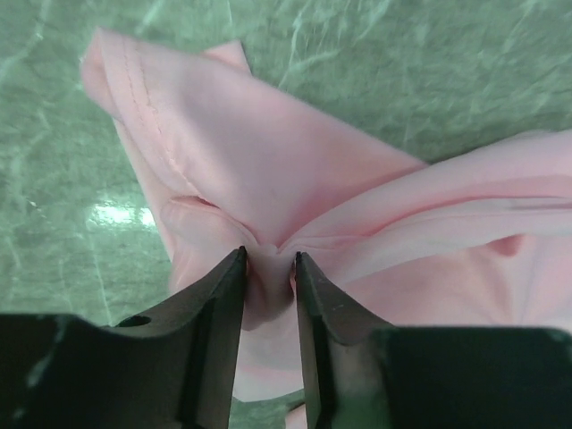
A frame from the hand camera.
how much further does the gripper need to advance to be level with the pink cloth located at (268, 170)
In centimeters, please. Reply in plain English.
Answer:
6.5 cm ahead.
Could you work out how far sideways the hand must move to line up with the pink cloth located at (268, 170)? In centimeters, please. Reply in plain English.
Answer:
Just about 0.4 cm to the left.
